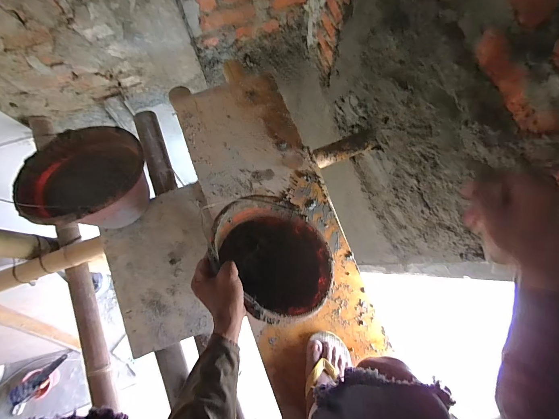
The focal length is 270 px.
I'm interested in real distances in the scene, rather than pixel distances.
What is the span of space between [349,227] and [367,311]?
2.231 feet

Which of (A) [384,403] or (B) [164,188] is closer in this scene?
(A) [384,403]

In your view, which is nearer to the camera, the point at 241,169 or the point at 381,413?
the point at 381,413

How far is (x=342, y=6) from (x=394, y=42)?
27.0 cm

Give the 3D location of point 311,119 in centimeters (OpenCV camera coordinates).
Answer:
(14.8, -42.3, 128.6)

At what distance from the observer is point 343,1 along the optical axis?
0.728 m

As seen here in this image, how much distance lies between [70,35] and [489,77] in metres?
0.956

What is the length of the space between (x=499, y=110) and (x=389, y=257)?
654 millimetres

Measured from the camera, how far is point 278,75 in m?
1.146

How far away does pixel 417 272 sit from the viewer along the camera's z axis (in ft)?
2.742

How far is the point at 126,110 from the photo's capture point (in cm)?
100.4

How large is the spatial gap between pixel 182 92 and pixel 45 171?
39.0 cm

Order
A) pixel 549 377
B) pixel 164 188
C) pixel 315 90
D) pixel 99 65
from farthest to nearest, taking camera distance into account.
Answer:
1. pixel 315 90
2. pixel 99 65
3. pixel 164 188
4. pixel 549 377

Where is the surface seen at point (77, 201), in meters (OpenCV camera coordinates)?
(-0.461, -0.018, 0.626)

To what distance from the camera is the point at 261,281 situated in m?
0.586

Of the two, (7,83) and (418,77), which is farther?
(7,83)

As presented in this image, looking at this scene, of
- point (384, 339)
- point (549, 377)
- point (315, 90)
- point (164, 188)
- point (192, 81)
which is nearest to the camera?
point (549, 377)

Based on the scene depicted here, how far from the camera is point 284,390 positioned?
631mm

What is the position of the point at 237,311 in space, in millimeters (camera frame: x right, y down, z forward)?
(-64, 157, 421)

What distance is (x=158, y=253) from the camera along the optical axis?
2.293 feet

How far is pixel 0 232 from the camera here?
2.198 feet

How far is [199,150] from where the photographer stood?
73.9cm

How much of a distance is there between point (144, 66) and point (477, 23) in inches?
35.23
